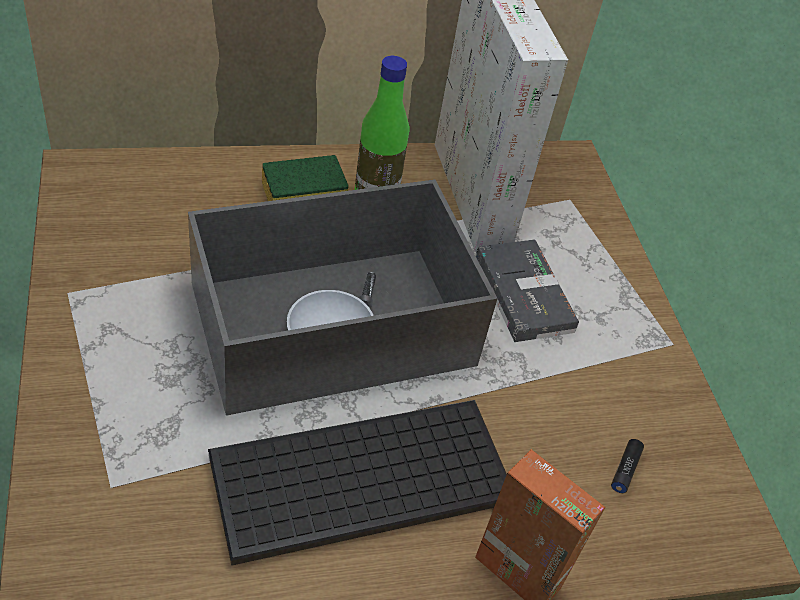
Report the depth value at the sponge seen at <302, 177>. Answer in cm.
127.1 centimetres
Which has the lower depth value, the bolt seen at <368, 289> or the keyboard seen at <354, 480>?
the keyboard
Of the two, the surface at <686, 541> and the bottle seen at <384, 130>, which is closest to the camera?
the surface at <686, 541>
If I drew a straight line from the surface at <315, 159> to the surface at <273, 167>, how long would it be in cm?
6.0 centimetres
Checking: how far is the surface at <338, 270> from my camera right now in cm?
120.8 centimetres
